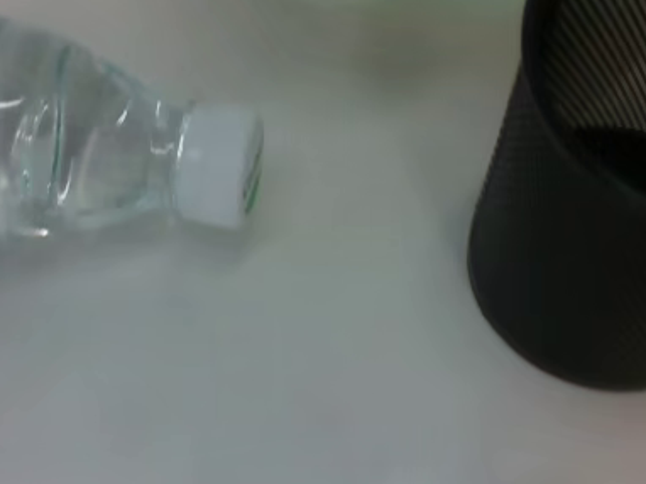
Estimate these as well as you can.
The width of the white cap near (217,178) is 0.8 inches.
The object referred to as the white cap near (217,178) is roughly 1.2 inches long.
